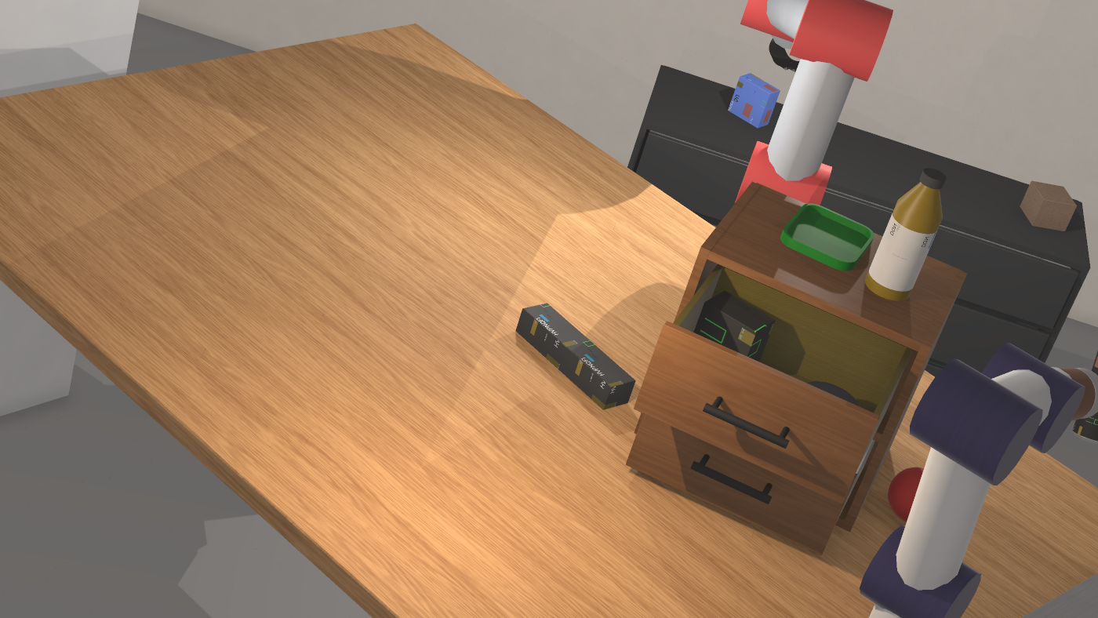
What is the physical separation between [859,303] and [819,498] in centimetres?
24.8

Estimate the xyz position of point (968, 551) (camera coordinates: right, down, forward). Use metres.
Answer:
(0.555, 0.321, 2.698)

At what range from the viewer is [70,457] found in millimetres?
3797

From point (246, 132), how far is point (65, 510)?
3.036 feet

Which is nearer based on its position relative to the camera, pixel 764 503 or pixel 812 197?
pixel 764 503

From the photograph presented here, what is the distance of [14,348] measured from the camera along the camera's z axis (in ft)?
12.351

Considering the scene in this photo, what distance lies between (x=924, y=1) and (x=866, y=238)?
2.471 metres

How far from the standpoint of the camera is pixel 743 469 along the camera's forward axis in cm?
256.6

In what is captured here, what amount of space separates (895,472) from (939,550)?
1.988ft

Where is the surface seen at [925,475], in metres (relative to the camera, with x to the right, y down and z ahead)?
(0.400, 0.177, 2.172)

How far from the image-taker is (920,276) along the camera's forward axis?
2.666 meters

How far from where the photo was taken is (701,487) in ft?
8.528

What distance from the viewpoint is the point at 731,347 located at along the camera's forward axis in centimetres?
258.2

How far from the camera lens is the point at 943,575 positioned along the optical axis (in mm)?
2243

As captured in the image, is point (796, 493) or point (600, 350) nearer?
point (796, 493)

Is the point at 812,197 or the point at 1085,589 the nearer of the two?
the point at 1085,589

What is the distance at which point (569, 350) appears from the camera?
2.777m

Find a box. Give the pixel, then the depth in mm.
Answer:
(575, 356), 2770 mm
